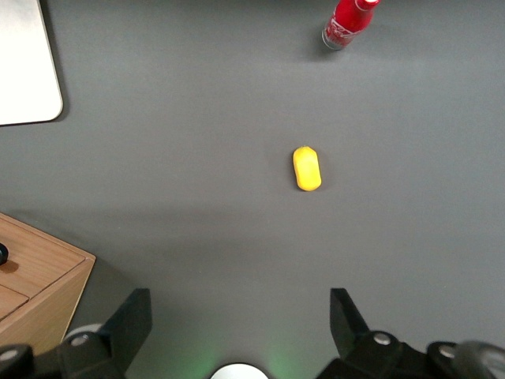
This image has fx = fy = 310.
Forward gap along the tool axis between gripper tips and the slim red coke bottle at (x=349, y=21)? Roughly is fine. Around 28 centimetres.
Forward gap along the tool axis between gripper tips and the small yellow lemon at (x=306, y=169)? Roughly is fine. Around 39 centimetres.
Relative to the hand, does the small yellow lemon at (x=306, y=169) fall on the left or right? Right.
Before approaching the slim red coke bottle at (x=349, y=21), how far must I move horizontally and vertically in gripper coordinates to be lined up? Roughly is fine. 13 centimetres to the right / 24 centimetres up.
